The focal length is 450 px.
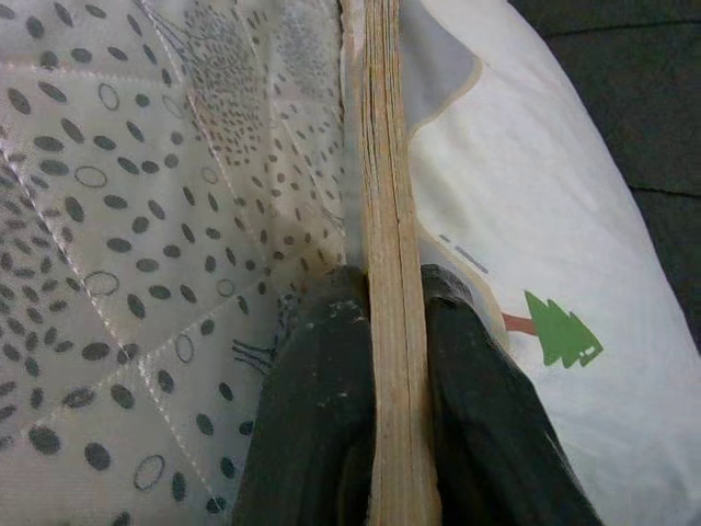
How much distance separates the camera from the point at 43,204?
0.10 meters

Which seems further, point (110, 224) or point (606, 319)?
point (606, 319)

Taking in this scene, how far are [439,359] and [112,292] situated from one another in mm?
72

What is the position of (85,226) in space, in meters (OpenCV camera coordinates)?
(-0.059, -0.008, 0.098)

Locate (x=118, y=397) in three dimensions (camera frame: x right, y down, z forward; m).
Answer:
(-0.047, 0.027, 0.088)

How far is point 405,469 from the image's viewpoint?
64 millimetres

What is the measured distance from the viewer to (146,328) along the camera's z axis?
0.10 meters

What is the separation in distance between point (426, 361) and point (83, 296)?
2.83 inches

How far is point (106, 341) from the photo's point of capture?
91mm

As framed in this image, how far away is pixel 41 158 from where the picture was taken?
98 millimetres

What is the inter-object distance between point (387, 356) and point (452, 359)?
1.0 centimetres

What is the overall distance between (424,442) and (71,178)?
9.5 cm

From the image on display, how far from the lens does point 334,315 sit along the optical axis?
69mm

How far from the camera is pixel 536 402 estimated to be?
0.06 m

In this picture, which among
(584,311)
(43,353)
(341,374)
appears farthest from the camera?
(584,311)

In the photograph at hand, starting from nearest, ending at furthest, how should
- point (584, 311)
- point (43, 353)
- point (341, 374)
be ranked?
point (341, 374)
point (43, 353)
point (584, 311)

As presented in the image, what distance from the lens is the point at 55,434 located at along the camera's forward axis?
3.14 inches

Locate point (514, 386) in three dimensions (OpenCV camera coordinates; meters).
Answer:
(0.022, 0.017, 0.062)

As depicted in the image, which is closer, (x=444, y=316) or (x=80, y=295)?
(x=444, y=316)

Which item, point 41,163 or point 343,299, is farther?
point 41,163

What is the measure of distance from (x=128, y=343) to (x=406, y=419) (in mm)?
62

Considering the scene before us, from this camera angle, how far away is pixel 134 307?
9.6 centimetres
